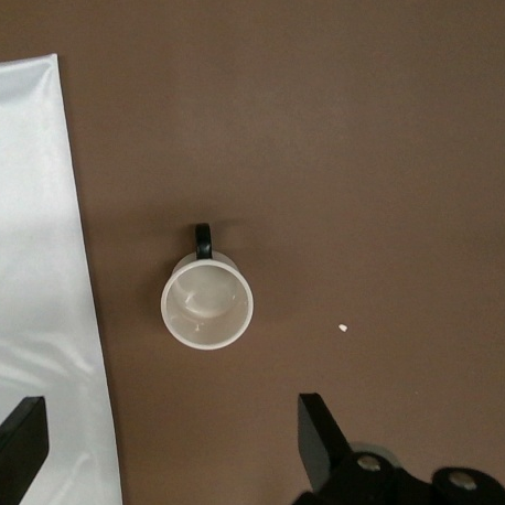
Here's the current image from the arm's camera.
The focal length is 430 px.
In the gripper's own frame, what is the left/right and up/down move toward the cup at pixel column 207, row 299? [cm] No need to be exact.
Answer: right 2 cm / down 5 cm
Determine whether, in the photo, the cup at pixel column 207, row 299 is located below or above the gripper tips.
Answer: above
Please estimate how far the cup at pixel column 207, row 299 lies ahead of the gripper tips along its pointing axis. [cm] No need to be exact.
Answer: ~36 cm
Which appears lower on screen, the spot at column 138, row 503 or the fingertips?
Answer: the spot at column 138, row 503
